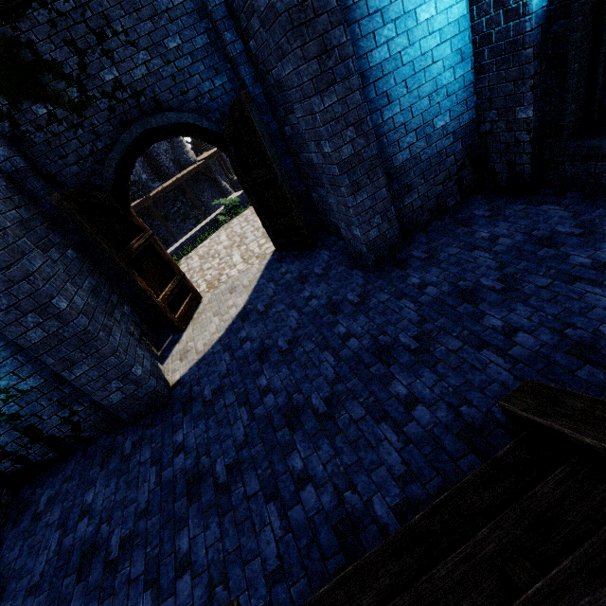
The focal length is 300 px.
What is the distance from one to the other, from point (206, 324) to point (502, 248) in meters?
5.95

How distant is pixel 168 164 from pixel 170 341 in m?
25.6

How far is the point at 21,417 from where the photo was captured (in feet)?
15.9

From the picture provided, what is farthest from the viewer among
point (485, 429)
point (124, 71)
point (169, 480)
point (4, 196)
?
point (124, 71)

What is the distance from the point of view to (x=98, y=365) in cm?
466

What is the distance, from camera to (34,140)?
5.75 meters

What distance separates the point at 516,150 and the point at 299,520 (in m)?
6.52

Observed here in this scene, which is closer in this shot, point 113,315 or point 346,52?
point 346,52

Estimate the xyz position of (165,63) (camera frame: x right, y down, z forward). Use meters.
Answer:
(-2.72, -4.73, 5.99)

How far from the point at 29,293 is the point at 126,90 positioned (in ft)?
14.8

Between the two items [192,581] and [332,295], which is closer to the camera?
[192,581]

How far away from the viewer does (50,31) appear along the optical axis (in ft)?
17.3

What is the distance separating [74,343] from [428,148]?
6.68 meters

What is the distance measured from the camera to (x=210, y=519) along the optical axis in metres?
3.45

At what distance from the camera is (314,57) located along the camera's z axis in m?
4.04

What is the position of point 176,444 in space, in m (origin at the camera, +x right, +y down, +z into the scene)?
(-1.89, 2.12, 4.54)

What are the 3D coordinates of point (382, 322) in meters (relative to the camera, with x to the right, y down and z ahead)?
(1.22, 0.30, 4.68)

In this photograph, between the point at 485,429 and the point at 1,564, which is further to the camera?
the point at 1,564

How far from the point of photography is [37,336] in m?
4.17

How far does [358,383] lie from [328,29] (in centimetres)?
466

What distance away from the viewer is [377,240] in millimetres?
5625

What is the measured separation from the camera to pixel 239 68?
6.11 metres

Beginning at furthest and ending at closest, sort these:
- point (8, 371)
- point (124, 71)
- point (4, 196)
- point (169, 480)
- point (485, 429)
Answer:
point (124, 71)
point (4, 196)
point (8, 371)
point (169, 480)
point (485, 429)
